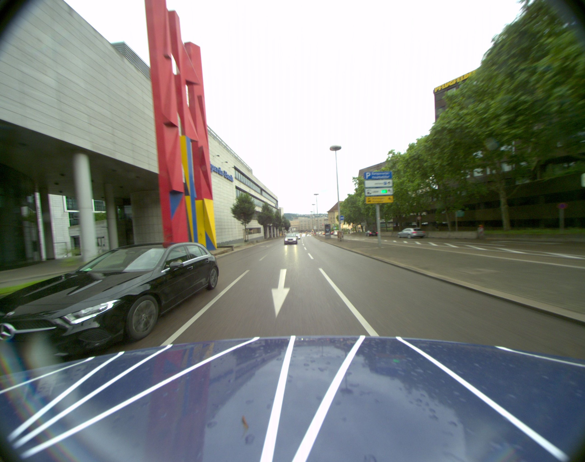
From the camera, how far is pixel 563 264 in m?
7.16

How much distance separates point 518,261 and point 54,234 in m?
36.3

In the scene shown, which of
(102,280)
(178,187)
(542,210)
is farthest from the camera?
(542,210)

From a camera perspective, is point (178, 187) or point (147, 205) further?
point (147, 205)

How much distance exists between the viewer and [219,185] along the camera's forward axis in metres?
30.7

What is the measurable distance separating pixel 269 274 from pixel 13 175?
22.7 m

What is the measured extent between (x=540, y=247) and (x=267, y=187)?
203 feet

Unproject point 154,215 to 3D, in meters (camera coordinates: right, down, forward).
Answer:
(-16.76, -2.16, 24.82)

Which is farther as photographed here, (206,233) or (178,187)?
(206,233)

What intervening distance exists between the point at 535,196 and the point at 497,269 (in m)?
33.2

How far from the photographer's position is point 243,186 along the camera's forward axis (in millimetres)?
42114

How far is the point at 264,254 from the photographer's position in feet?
52.0

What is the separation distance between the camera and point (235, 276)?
26.5 ft

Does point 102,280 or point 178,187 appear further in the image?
point 178,187

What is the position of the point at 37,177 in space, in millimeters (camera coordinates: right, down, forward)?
(-20857, -4564, 16699)

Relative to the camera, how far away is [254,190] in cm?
5078

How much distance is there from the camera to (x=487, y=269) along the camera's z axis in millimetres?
6451

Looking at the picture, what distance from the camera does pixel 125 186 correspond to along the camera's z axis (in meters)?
21.6

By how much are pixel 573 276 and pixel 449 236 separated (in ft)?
75.5

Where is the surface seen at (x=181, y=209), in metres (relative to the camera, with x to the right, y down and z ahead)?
(-7.20, -1.52, 13.16)

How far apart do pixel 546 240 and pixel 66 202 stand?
339 ft

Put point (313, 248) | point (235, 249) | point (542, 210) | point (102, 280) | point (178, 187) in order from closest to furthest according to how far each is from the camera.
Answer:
point (102, 280)
point (178, 187)
point (313, 248)
point (235, 249)
point (542, 210)

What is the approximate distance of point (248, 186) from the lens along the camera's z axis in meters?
46.0
